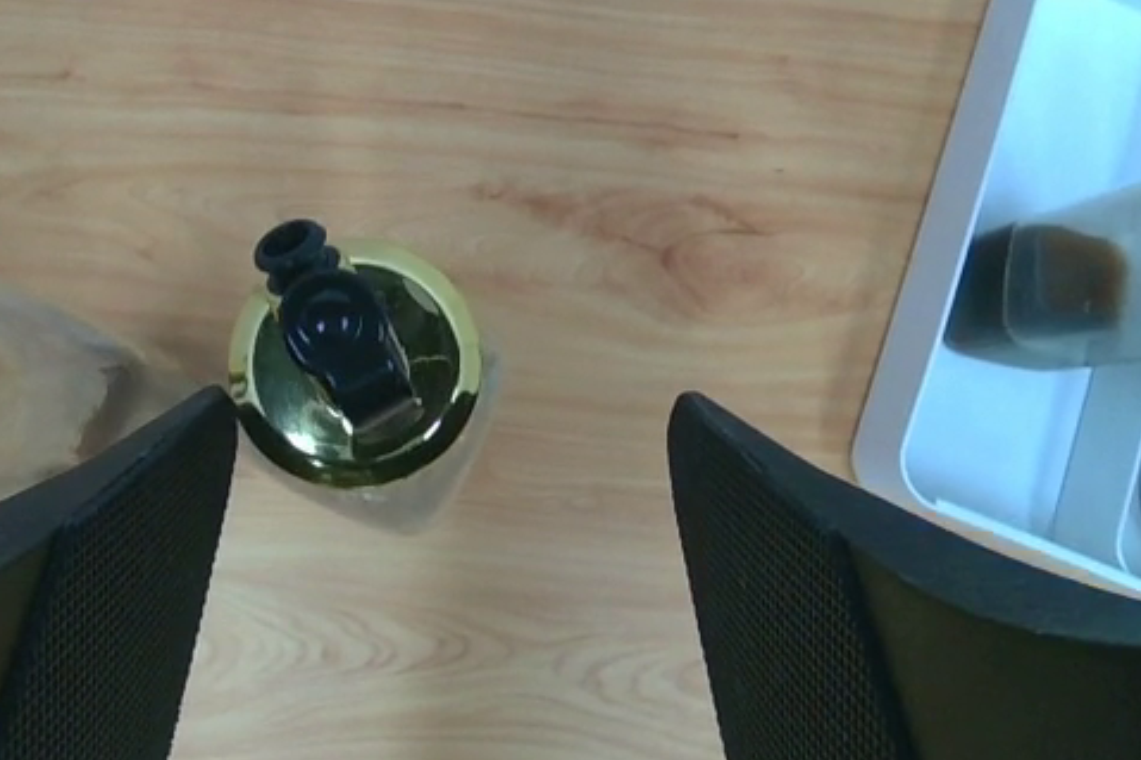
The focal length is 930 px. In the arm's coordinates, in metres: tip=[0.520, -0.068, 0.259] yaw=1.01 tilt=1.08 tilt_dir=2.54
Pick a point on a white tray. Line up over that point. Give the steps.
White tray: at (1085, 82)
Where the gripper would land: (449, 418)
Offset right in the image ≈ 0.311 m
Offset up in the image ≈ 0.179 m
Image right, in the arm's axes = (cos(yaw), sin(yaw)) = (cos(1.01), sin(1.01)) = (0.532, 0.847)
Image up, in the arm's axes = (-sin(yaw), cos(yaw)) = (-0.847, 0.532)
Move = offset right * image right + offset up * image up = 0.311 * (0.532, 0.847) + 0.179 * (-0.847, 0.532) = (0.014, 0.359) m
Goal = tip + move = (0.520, -0.068) + (0.014, 0.359) = (0.534, 0.291) m
Length of the move = sqrt(0.014^2 + 0.359^2) = 0.359 m
Lined up before the move (within 0.02 m)? 0.359 >= 0.02, so no
